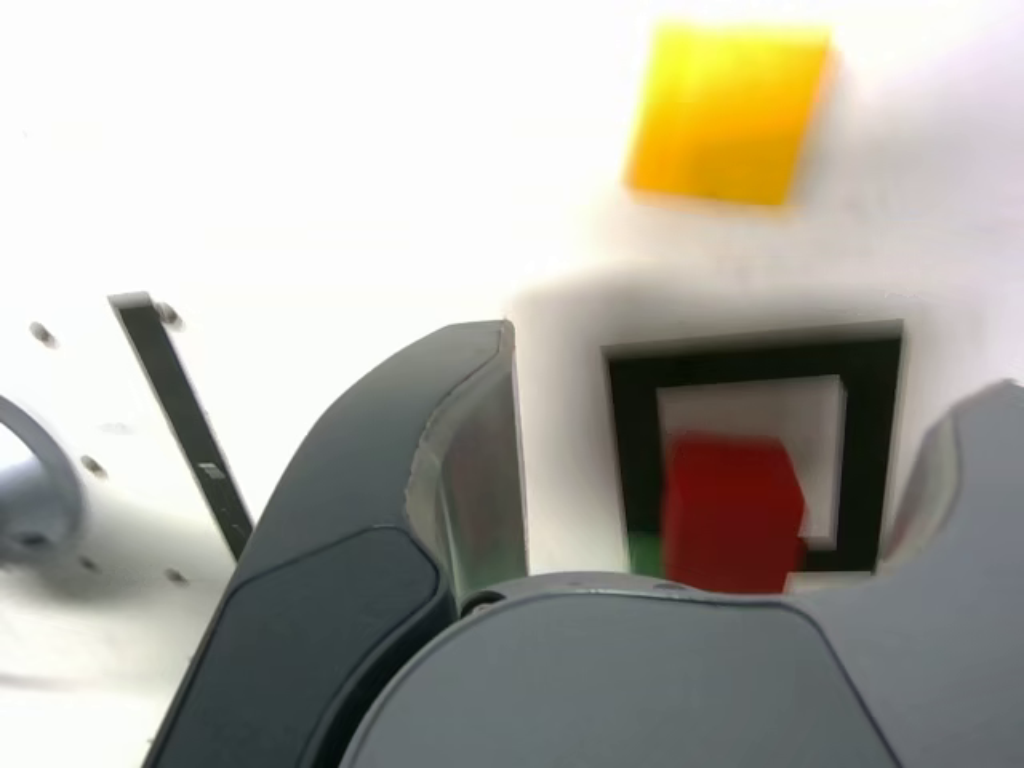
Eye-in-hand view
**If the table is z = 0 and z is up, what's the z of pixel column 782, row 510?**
~3.9 centimetres.

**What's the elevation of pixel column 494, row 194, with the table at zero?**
~0.0 centimetres.

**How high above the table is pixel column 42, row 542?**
~1.5 centimetres.

